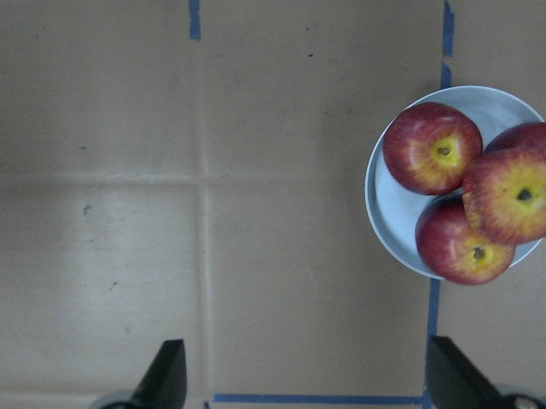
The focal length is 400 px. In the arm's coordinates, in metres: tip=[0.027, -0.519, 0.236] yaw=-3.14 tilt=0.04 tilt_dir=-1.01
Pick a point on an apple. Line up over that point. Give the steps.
Apple: pixel (431, 142)
Going straight down, the gripper lands at: (292, 243)
Offset right in the picture: about 0.107 m
Offset up in the picture: about 0.091 m
Picture right, in the arm's axes = (cos(yaw), sin(yaw)) = (cos(-3.14), sin(-3.14)) = (-1.000, -0.002)
Picture up, in the arm's axes = (-sin(yaw), cos(yaw)) = (0.002, -1.000)
Move = offset right * picture right + offset up * picture up = 0.107 * (-1.000, -0.002) + 0.091 * (0.002, -1.000) = (-0.107, -0.091) m
New position = tip + move = (0.027, -0.519) + (-0.107, -0.091) = (-0.080, -0.610) m
Length of the move = sqrt((-0.107)^2 + (-0.091)^2) = 0.140 m
Lined up already (within 0.02 m)? 0.140 >= 0.02, so no
